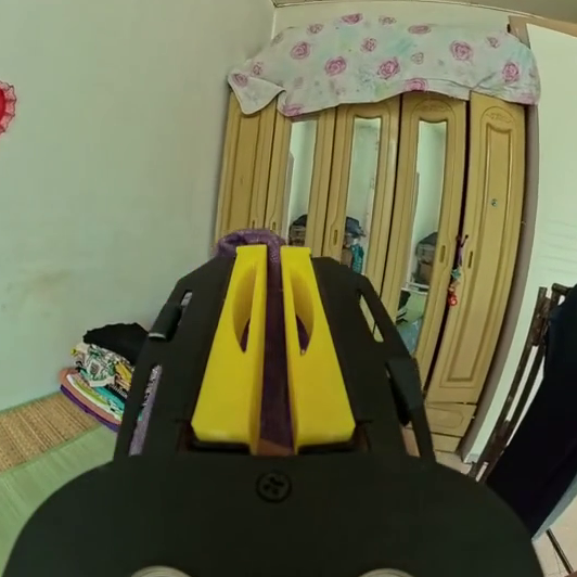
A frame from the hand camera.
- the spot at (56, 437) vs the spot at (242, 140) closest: the spot at (56, 437)
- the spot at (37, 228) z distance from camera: 0.92 meters
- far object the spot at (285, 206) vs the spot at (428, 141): the spot at (285, 206)
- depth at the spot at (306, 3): 1.85 meters
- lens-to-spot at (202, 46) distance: 1.45 meters
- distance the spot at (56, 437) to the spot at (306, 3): 3.27 meters
